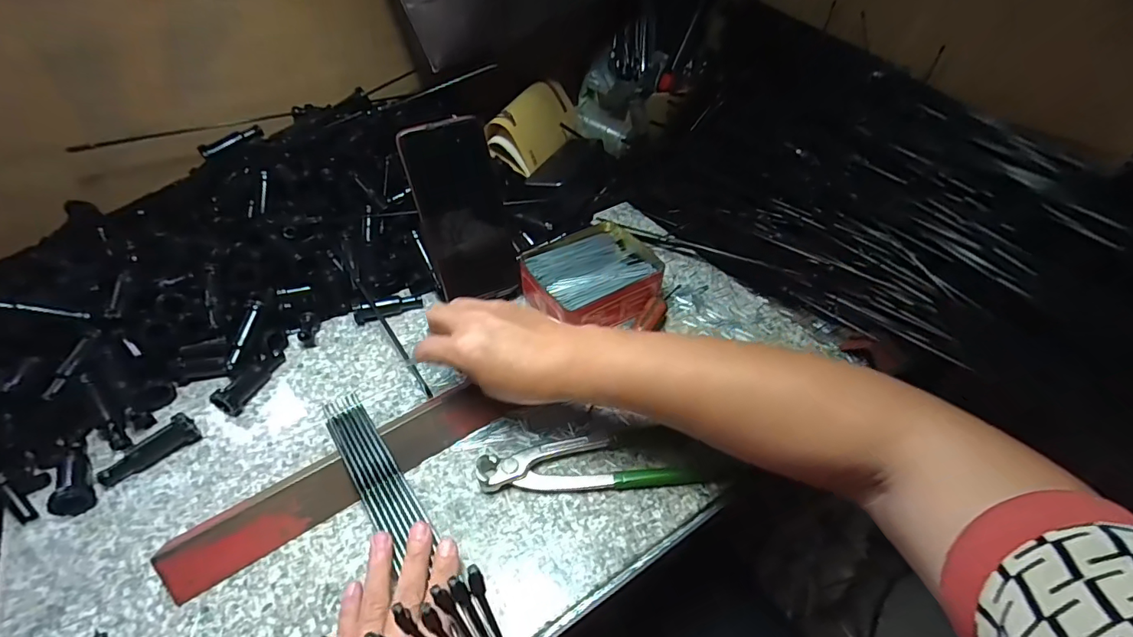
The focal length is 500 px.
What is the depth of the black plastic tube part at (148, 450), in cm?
38.7
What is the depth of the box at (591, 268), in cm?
51.0
